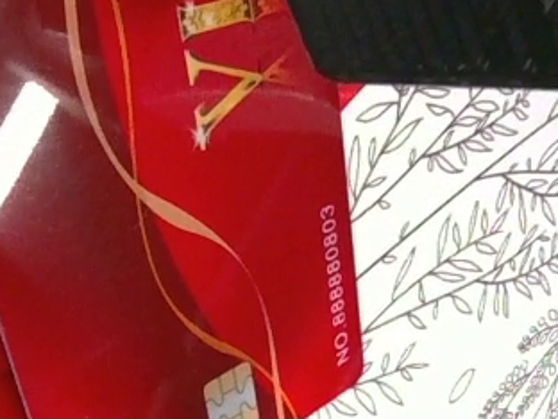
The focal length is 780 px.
> Given the surface at (444,102) and the surface at (122,199), return the one farther from the camera. Answer in a sentence.
Of the surface at (444,102) and the surface at (122,199), the camera is farther from the surface at (444,102).
> ok so the surface at (532,194) and the surface at (551,31), which one is further away from the camera in this shot
Answer in a sentence.
Between the surface at (532,194) and the surface at (551,31), the one lying at greater depth is the surface at (532,194).
> which is deeper the surface at (154,203) or the surface at (435,197)
Answer in a sentence.
Comparing the surface at (435,197) and the surface at (154,203), the more distant object is the surface at (435,197).
> Report the depth value at the surface at (544,339). Measure in mm. Answer in a sentence.
Measured from the camera, the surface at (544,339) is 158 mm away.
